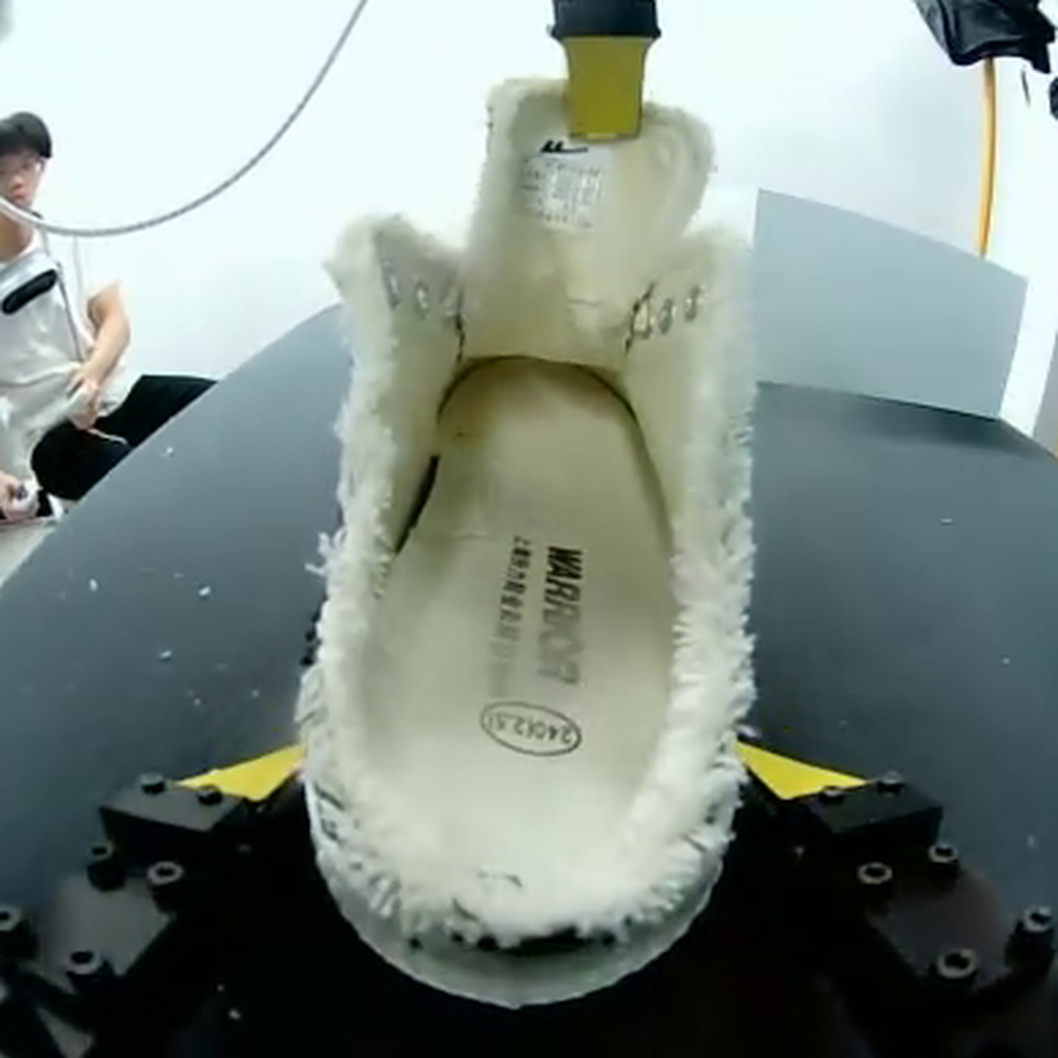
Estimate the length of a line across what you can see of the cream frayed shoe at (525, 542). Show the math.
Actual size ≈ 6.9 cm
Edge pixels: (340, 529), (752, 560)
Size in the image = √((752 - 340)² + (560 - 529)²) = 413 px
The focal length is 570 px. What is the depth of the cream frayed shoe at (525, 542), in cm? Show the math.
Distance from the camera = focal length · actual size / size in the image = 570 · 6.9 / 413 = 9.5 cm
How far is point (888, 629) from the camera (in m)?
0.156
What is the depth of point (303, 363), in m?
0.401
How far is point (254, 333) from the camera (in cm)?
123.0
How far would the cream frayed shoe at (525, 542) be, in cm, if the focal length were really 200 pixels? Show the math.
Distance from the camera = focal length · actual size / size in the image = 200 · 6.9 / 413 = 3.3 cm
